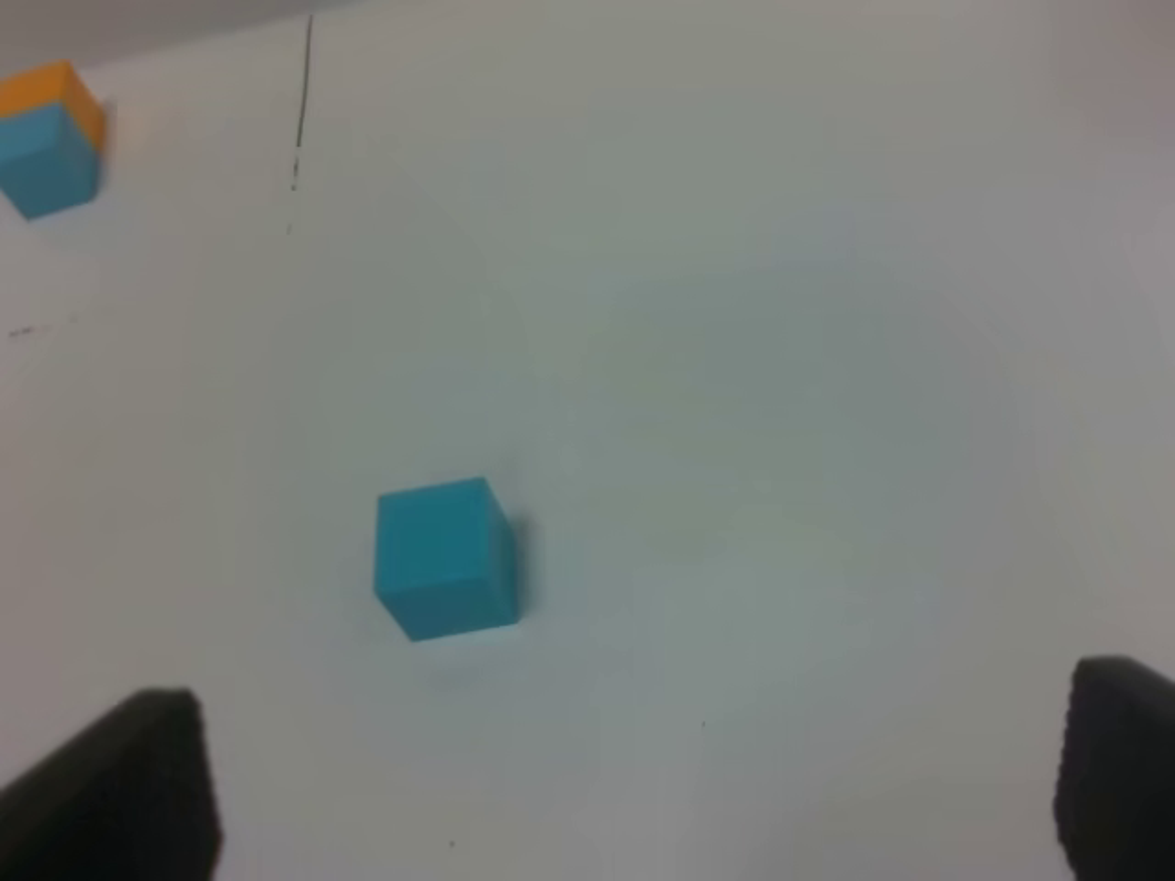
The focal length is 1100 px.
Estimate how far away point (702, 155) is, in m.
0.56
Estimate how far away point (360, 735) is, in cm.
40.0
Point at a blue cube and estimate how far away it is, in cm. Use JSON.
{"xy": [441, 555], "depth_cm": 39.1}
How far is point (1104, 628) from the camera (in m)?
0.38
